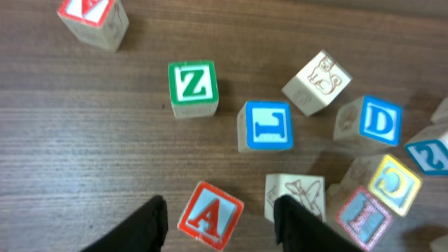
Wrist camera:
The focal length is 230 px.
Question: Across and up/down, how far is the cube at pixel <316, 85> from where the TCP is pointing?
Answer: Roughly 6.4 cm right and 2.9 cm up.

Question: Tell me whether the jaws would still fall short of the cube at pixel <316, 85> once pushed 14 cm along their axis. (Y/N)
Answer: N

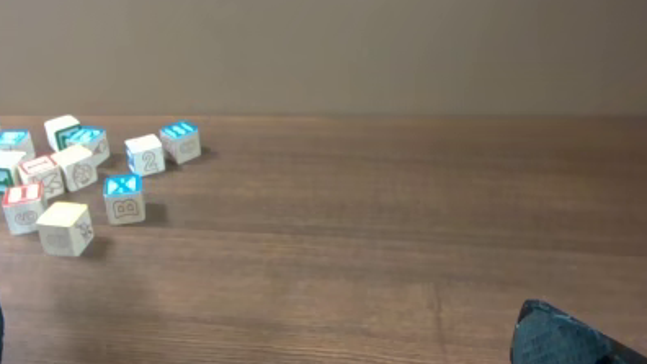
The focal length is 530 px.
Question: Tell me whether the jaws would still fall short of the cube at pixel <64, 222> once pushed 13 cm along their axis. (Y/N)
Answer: Y

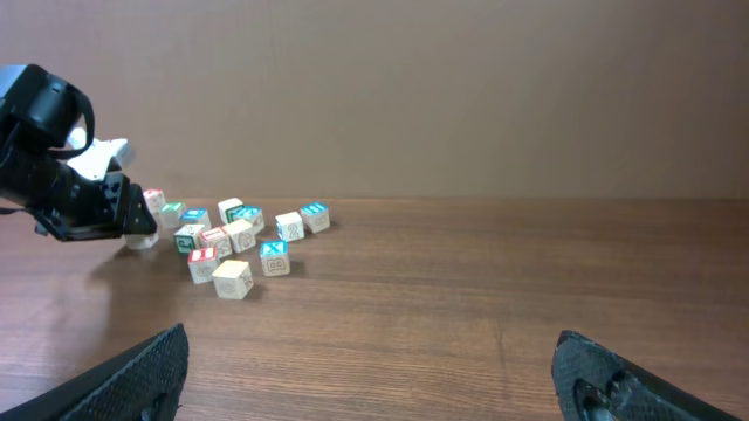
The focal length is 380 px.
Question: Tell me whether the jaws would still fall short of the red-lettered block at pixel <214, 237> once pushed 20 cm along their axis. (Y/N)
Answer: Y

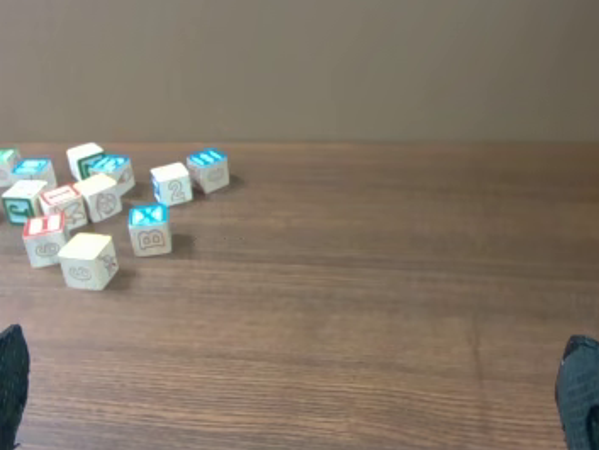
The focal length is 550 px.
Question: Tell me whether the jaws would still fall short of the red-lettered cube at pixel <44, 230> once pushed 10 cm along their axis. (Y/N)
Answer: Y

